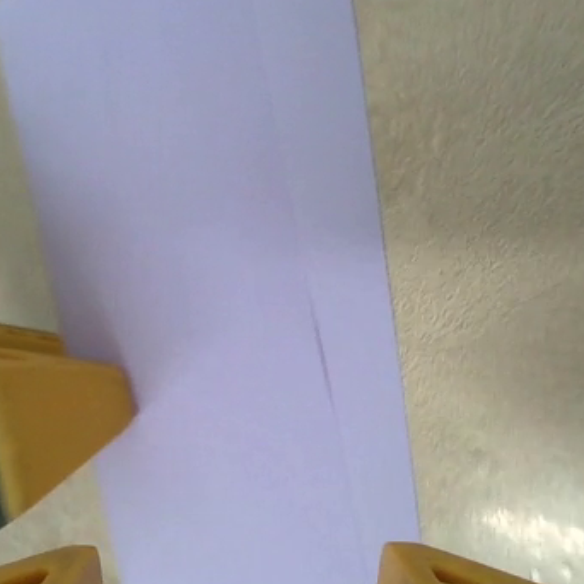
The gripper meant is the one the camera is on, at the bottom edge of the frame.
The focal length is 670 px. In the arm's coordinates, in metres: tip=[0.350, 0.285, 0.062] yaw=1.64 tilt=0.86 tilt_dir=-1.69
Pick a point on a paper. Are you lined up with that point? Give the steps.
Paper: at (181, 58)
Spot straight below the gripper: (445, 457)
Error right in the picture ≈ -0.074 m
Error up in the picture ≈ 0.072 m
Picture right, in the arm's axes = (cos(yaw), sin(yaw)) = (cos(1.64), sin(1.64)) = (-0.069, 0.998)
Picture up, in the arm's axes = (-sin(yaw), cos(yaw)) = (-0.998, -0.069)
Move = error right × picture right + error up × picture up = -0.074 × (-0.069, 0.998) + 0.072 × (-0.998, -0.069) = (-0.067, -0.079) m
New position = tip + move = (0.350, 0.285) + (-0.067, -0.079) = (0.283, 0.206) m
Length of the move = √((-0.067)² + (-0.079)²) = 0.104 m
Lined up (within 0.02 m)? 0.104 ≥ 0.02, so no
